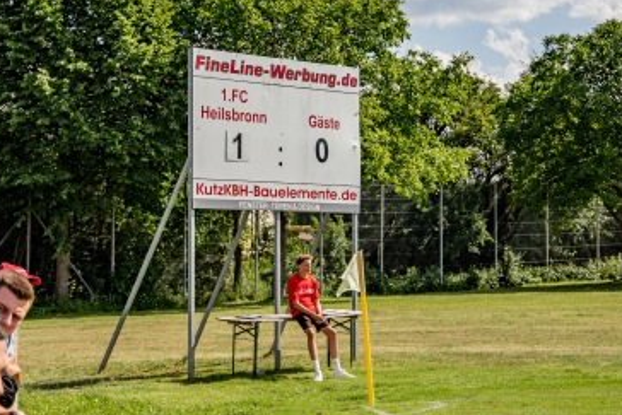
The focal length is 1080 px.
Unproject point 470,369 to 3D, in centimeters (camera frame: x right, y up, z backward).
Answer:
(264, -268, -1795)

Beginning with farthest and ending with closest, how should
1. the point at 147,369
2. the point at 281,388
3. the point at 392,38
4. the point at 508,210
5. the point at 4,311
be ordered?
the point at 508,210 → the point at 392,38 → the point at 147,369 → the point at 281,388 → the point at 4,311

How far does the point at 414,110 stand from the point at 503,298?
794cm

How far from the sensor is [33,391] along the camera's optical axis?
53.8 feet

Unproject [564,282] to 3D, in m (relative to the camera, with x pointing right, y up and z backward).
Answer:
(11.61, -3.44, -49.59)

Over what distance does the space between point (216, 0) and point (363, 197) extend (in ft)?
42.6

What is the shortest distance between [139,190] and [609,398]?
2663 cm

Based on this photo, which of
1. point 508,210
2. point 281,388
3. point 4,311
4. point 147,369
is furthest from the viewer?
point 508,210

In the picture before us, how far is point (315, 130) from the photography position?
20.0m

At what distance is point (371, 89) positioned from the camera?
134 feet

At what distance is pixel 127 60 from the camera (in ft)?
119

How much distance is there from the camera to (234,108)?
62.8 feet

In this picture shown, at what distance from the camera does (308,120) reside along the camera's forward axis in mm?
19832

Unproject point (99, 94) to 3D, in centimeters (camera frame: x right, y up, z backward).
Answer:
(-707, 378, -3628)

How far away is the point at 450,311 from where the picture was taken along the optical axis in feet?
108

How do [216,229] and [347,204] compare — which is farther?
[216,229]

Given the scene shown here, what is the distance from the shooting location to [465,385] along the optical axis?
51.8 ft

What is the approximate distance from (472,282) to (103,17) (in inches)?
792

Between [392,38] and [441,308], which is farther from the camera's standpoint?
[392,38]

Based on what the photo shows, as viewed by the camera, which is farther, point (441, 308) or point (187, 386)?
point (441, 308)

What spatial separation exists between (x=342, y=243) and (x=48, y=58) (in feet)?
49.5

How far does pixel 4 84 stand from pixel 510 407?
26.5 meters

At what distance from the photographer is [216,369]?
64.8ft
